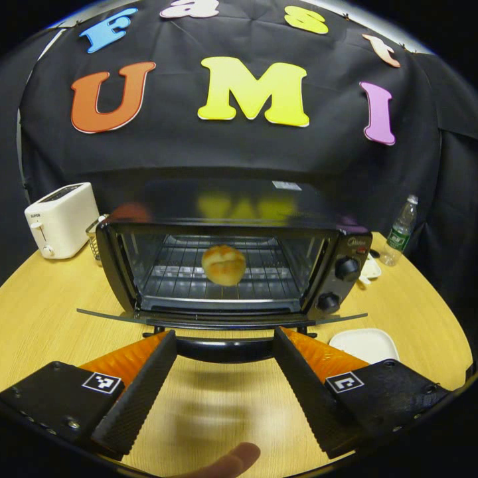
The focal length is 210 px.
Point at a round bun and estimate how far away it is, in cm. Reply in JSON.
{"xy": [222, 263], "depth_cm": 29.5}
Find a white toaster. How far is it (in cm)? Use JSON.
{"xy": [62, 213], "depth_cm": 35.5}
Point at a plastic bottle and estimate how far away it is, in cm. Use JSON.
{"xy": [405, 223], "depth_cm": 36.4}
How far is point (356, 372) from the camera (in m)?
0.07
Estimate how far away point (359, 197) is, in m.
0.60
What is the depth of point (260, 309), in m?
0.29
